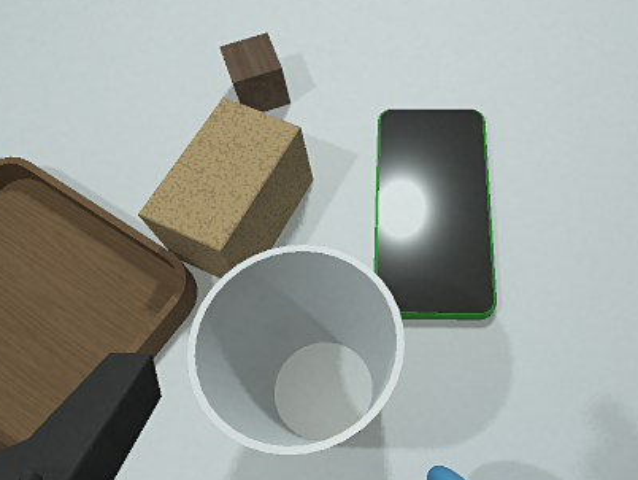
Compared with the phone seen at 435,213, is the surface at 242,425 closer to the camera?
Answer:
yes
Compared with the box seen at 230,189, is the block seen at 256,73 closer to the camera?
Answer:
no
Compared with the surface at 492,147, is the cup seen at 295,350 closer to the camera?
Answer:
yes
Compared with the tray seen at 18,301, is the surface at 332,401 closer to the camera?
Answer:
yes
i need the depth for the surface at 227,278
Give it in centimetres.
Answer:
23.4
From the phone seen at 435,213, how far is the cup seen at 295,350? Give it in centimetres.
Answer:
12.0
